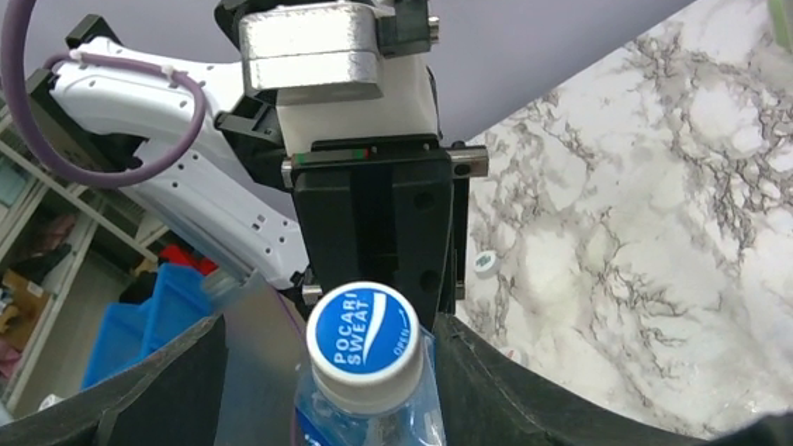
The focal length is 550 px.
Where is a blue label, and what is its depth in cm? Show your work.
Position in the image: (363, 332)
Opposite edges: (324, 356), (401, 305)
Size in the image = √((401 - 324)² + (356 - 305)²) = 92 px
Physical size ≈ 2.4 cm
Distance from the camera = focal length · physical size / size in the image = 550 · 2.4 / 92 = 14.3 cm
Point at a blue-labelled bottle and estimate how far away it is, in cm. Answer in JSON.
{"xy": [366, 400], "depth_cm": 14.3}
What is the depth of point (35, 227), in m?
2.76
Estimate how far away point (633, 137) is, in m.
0.60
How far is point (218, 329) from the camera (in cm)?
13.8
